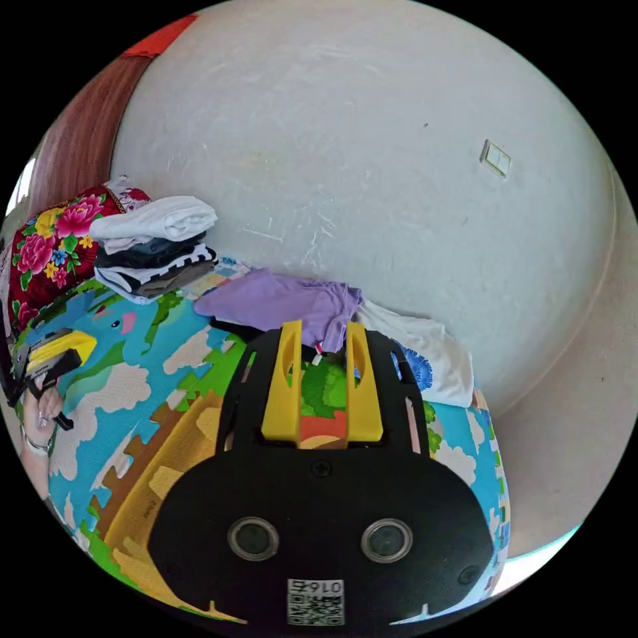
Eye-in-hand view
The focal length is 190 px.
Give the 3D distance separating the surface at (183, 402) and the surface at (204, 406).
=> The 3D distance between the surface at (183, 402) and the surface at (204, 406) comes to 42 mm.
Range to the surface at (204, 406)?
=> The camera's distance to the surface at (204, 406) comes out to 284 mm.
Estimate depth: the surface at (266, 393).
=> Looking through the camera, the surface at (266, 393) is about 72 mm away.
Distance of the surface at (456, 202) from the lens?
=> The distance between the lens and the surface at (456, 202) is 442 mm.
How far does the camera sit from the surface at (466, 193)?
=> From where the picture was taken, the surface at (466, 193) is about 413 mm away.
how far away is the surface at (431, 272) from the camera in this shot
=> The distance from the camera to the surface at (431, 272) is 597 mm.
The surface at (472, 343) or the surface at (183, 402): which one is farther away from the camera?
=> Between the surface at (183, 402) and the surface at (472, 343), the one that lies farther from the camera is the surface at (472, 343).
